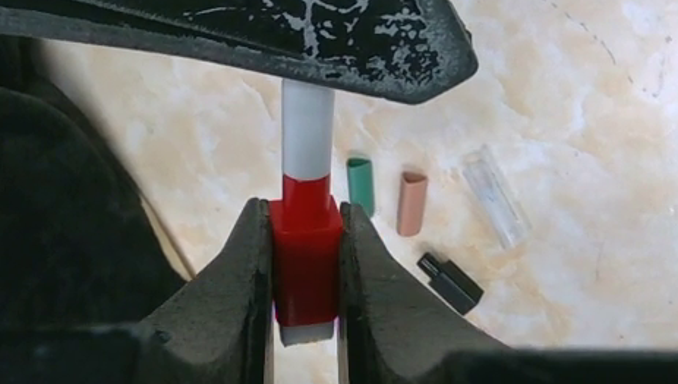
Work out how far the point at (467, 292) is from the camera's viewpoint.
About 30.9 cm.
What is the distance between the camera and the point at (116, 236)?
About 38.1 cm.
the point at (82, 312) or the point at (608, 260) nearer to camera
The point at (608, 260).
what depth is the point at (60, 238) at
About 36.2 cm.
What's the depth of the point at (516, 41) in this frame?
About 25.5 cm.
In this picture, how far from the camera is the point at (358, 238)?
About 11.6 cm.
